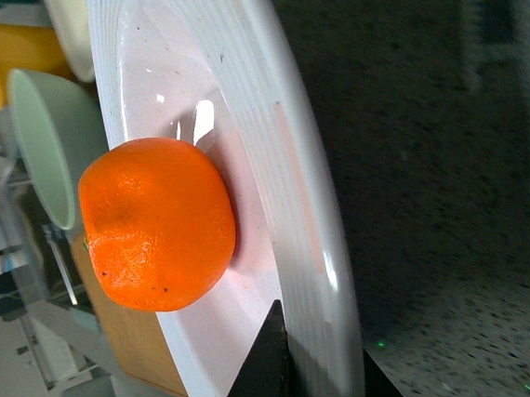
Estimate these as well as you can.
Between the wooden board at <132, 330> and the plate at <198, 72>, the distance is 35.8 cm.
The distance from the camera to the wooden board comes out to 42.8 cm.
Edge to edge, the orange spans 5.4 cm.
